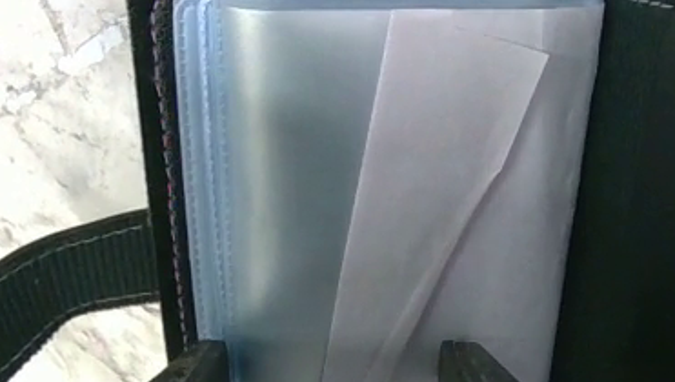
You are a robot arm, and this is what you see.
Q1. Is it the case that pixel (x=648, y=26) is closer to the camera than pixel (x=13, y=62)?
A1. Yes.

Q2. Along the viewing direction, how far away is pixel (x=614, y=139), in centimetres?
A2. 12.8

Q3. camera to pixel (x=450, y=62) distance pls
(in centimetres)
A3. 11.8

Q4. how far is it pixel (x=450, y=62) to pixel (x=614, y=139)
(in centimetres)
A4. 3.2

